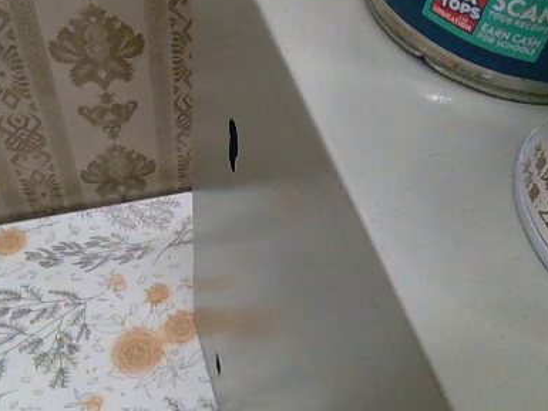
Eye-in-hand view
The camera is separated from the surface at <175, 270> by 505 millimetres.
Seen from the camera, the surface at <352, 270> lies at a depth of 123 millimetres.
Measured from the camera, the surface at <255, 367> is 253 millimetres away.
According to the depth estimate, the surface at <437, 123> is 138 millimetres from the camera.
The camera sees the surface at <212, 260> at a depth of 318 millimetres.
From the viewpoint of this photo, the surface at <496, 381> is 96 millimetres away.
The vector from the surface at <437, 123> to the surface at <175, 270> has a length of 398 millimetres.
